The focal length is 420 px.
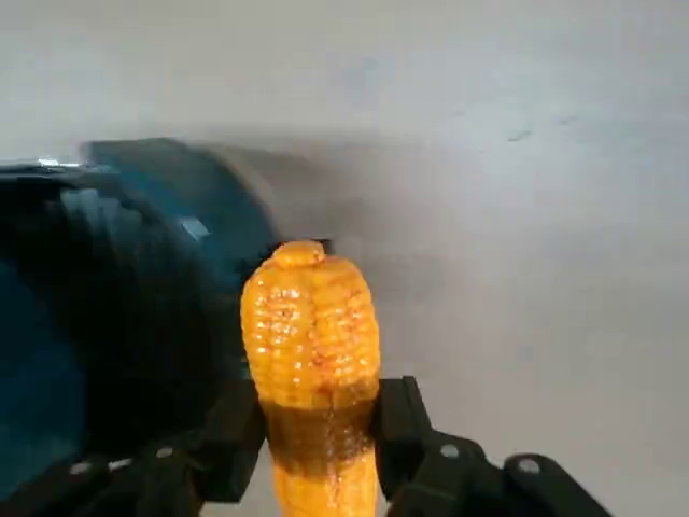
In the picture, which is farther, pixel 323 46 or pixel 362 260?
pixel 362 260

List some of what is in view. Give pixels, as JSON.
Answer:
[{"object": "orange-yellow corn", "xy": [310, 324]}]

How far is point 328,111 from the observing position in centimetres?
31.2

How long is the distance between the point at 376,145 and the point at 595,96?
0.521 feet

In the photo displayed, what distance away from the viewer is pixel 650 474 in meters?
0.376

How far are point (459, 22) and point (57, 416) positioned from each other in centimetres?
35.2

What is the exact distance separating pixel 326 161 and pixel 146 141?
0.451 feet

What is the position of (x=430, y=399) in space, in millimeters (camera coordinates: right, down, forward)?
(74, 123, 374)

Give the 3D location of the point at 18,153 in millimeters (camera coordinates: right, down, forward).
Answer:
(-272, -91, 341)

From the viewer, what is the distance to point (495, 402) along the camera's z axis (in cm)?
37.0

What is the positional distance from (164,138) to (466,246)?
10.03 inches

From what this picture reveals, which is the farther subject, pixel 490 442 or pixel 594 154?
pixel 490 442

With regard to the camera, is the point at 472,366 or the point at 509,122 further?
the point at 472,366

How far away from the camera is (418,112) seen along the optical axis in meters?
0.307

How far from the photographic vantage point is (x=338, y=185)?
327 mm

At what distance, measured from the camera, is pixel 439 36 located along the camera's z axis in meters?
0.291

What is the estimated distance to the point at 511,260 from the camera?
0.332 m

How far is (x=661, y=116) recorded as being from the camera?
0.293 m
